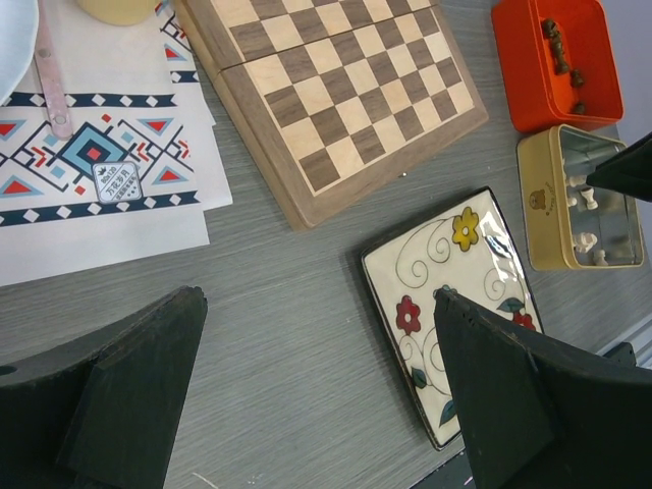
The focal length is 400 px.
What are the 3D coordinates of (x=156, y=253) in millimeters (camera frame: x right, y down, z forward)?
(-125, 5, 293)

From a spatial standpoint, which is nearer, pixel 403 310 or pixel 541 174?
pixel 403 310

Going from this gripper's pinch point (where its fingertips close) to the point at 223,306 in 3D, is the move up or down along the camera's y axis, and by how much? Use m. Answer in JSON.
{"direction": "down", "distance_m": 0.028}

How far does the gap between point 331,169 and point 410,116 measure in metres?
0.117

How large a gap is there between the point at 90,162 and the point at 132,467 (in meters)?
0.246

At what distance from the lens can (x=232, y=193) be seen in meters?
0.329

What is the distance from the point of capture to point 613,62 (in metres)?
0.583

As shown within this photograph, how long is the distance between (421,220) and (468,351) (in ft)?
0.985

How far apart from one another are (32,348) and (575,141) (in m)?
0.653

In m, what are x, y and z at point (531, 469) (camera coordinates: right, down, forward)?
(0.042, 0.046, 0.082)

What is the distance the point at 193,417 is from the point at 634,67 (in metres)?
0.855

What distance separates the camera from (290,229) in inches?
13.82

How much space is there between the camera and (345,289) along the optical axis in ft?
1.221

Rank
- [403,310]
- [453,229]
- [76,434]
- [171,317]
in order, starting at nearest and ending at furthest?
[76,434] → [171,317] → [403,310] → [453,229]

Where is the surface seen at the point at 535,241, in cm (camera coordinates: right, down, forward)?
(26.8, -0.6, 51.0)

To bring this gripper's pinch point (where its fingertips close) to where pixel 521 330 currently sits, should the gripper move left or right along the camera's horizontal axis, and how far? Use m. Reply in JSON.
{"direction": "right", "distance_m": 0.052}

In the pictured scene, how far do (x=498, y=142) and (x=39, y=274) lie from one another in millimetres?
508

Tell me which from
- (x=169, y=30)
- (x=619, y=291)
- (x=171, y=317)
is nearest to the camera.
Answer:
(x=171, y=317)

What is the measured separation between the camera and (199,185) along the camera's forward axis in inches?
12.35

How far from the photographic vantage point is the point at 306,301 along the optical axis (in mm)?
350

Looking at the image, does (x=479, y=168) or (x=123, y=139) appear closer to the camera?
(x=123, y=139)

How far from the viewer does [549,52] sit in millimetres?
600

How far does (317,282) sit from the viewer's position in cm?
35.8

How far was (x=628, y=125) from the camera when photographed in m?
0.703

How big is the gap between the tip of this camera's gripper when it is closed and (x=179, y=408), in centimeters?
5.9

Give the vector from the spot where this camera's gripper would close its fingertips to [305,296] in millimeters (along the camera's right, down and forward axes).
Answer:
(-16, 26, 201)

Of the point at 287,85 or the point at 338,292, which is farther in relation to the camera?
the point at 338,292
